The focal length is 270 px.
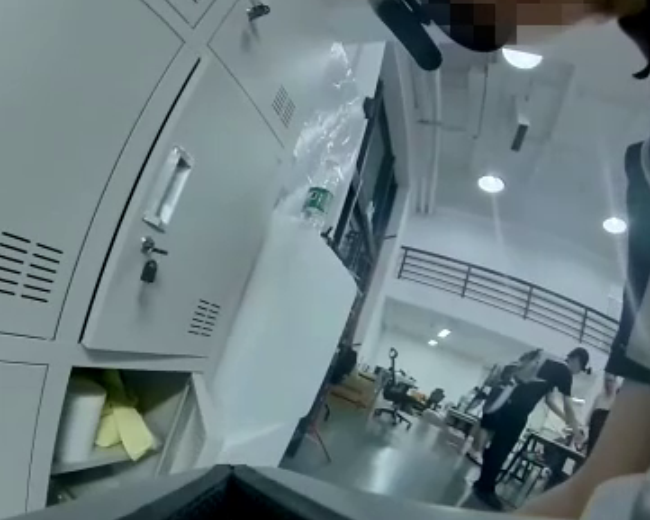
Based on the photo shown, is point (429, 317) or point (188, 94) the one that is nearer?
point (188, 94)

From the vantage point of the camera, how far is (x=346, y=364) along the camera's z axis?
1855mm

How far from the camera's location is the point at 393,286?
17.498 ft

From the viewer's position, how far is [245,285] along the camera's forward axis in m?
0.526

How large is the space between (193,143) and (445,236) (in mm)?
5942

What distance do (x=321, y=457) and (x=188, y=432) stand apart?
1.751 metres

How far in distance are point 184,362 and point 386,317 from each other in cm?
501.8

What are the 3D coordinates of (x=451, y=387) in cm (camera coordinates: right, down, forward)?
(235.0, 208.7, 458.1)

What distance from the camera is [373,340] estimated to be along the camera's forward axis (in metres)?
4.973

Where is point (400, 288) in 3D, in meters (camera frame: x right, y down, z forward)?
(1.419, 0.502, 5.312)

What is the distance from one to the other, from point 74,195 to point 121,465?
0.674 metres

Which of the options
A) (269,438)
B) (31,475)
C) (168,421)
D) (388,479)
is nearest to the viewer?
(31,475)

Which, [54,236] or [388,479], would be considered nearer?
[54,236]

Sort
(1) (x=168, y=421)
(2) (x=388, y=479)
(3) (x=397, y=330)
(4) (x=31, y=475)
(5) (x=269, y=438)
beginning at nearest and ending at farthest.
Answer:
(4) (x=31, y=475)
(1) (x=168, y=421)
(5) (x=269, y=438)
(2) (x=388, y=479)
(3) (x=397, y=330)

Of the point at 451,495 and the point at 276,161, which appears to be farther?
the point at 451,495

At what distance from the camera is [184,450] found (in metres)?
0.384

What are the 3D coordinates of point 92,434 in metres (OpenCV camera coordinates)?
(-0.375, 0.284, 0.275)

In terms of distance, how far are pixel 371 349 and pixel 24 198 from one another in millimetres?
5200

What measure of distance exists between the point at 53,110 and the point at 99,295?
0.681 feet

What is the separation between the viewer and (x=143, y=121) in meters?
0.273

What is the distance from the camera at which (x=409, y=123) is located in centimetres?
458.4

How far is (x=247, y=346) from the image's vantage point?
0.506 m

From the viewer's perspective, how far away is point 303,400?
80.1 centimetres
